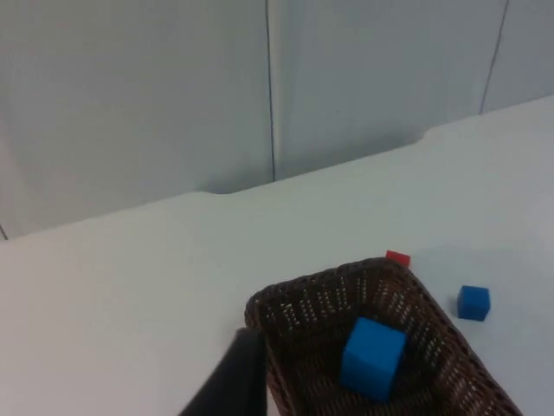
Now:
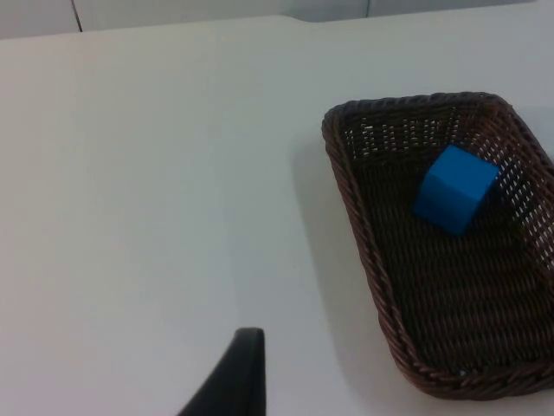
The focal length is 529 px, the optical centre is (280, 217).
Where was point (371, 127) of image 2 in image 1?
[290, 305]
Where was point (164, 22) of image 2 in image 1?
[88, 215]
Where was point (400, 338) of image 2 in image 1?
out of view
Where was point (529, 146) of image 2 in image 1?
[428, 306]
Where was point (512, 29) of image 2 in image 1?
[401, 173]
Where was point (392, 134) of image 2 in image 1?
[310, 307]
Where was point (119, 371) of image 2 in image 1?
out of view
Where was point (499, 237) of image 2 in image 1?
[421, 394]
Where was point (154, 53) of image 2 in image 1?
[81, 250]
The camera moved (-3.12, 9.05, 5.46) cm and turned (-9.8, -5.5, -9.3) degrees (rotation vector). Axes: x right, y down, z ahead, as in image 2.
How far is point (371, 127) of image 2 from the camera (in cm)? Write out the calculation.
Match in image 1: (290, 305)
Lens distortion: small
Without the rotation = (290, 305) rotated by (9.8, 5.5, 9.3) degrees = (333, 219)
Disparity in y = 219 − 127 = 92 px
Pixels from centre = 219 − 217 = 2 px
Depth = (focal length × move down − pixels from centre × move ahead) ÷ disparity = (529 × 9.05 − 2 × 5.46) ÷ 92 = (4787.45 − 10.92) ÷ 92 = 4776.53 ÷ 92 = 51.9 cm
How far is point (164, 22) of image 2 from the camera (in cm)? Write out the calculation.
Match in image 1: (88, 215)
Lens distortion: small
Without the rotation = (88, 215) rotated by (9.8, 5.5, 9.3) degrees = (150, 98)
Disparity in y = 98 − 22 = 76 px
Pixels from centre = 98 − 217 = -119 px
Depth = (focal length × move down − pixels from centre × move ahead) ÷ disparity = (529 × 9.05 − (-119) × 5.46) ÷ 76 = (4787.45 − (-649.74)) ÷ 76 = 5437.19 ÷ 76 = 71.5 cm
